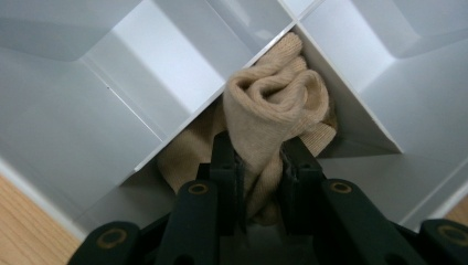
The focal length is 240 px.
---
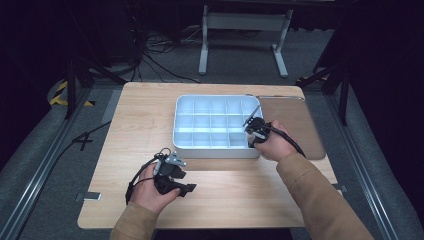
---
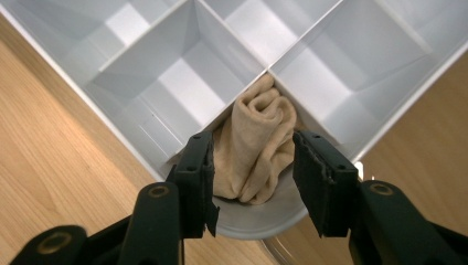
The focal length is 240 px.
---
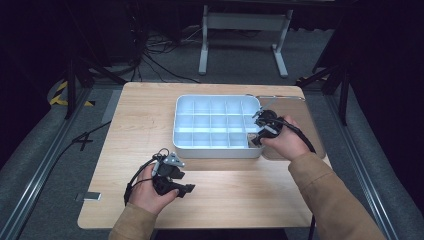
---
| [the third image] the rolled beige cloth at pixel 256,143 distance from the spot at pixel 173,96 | 9.0 cm |
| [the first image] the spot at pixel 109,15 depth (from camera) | 11.1 cm |
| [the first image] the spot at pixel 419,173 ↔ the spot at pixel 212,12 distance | 11.3 cm |
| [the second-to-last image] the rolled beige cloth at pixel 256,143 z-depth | 12.6 cm |
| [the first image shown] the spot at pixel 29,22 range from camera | 8.3 cm |
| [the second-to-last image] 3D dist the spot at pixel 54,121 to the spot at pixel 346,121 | 22.3 cm |
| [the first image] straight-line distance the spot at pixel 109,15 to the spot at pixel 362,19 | 13.1 cm |
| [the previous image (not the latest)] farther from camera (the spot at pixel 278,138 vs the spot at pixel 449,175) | the spot at pixel 449,175 |
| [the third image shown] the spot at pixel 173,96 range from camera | 18.6 cm |
